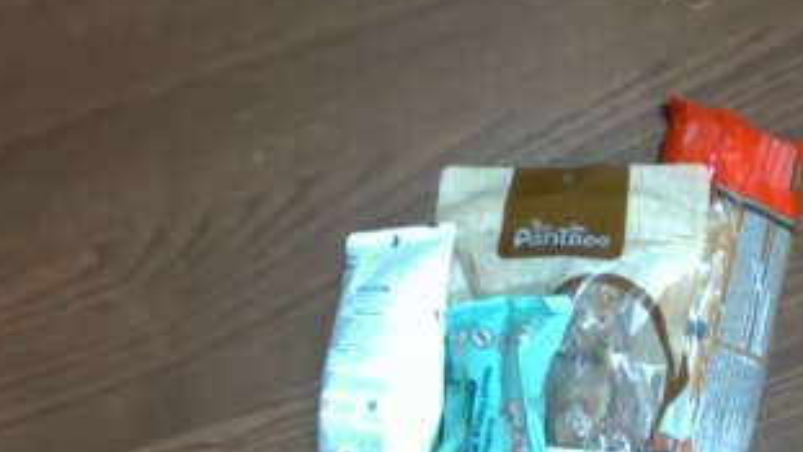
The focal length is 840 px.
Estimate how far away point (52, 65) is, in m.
0.540
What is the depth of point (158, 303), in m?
0.495
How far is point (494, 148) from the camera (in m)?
0.522
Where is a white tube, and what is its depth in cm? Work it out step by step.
Position in the image: (386, 360)
Opposite edges: (320, 420), (436, 433)
Size in the image = sqrt((436 - 320)^2 + (433 - 420)^2) = 117 px
Physical size ≈ 6.1 cm
Depth = focal length * physical size / size in the image = 840 * 6.1 / 117 = 43.8 cm
